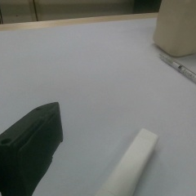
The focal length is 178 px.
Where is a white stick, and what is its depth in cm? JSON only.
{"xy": [131, 162], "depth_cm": 14.4}
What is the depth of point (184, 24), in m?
0.30
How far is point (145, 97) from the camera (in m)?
0.24
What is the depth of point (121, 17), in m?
0.57
